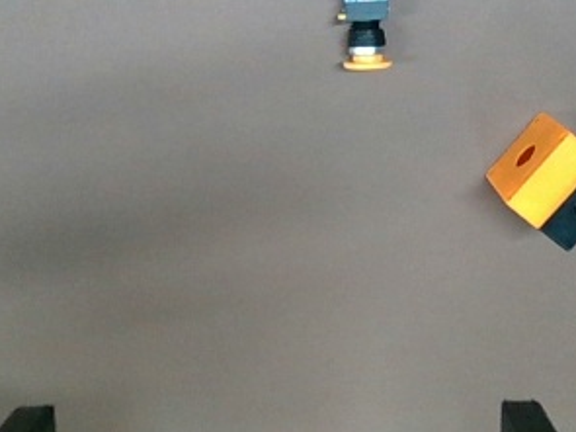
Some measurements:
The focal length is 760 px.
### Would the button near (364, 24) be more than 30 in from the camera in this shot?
no

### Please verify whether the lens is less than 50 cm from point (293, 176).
no

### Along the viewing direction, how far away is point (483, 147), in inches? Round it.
24 in

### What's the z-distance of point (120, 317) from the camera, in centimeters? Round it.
69 cm

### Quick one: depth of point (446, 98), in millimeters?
608 mm

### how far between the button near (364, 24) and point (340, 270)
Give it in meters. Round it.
0.22 m

